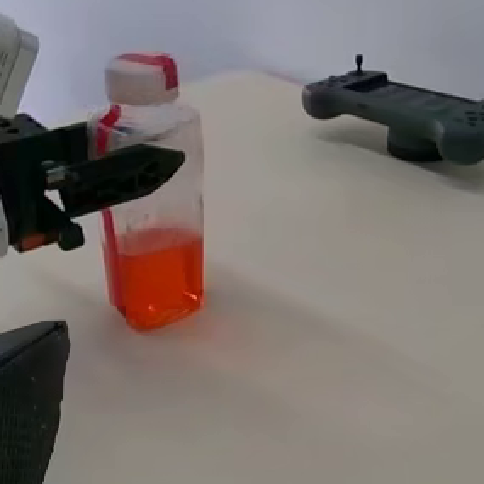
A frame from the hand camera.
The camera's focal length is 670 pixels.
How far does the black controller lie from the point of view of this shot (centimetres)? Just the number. 55.2
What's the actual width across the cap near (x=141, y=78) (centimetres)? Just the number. 3.6
